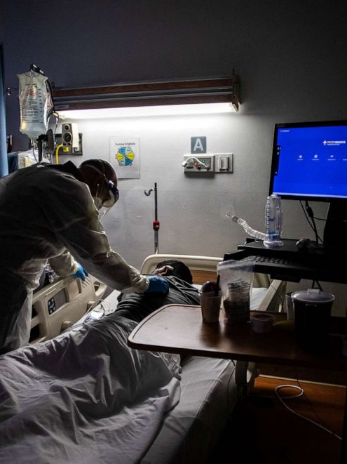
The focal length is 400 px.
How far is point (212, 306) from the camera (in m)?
1.28
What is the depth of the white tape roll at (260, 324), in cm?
120.0
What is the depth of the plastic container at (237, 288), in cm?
127.7
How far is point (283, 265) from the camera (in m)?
1.44
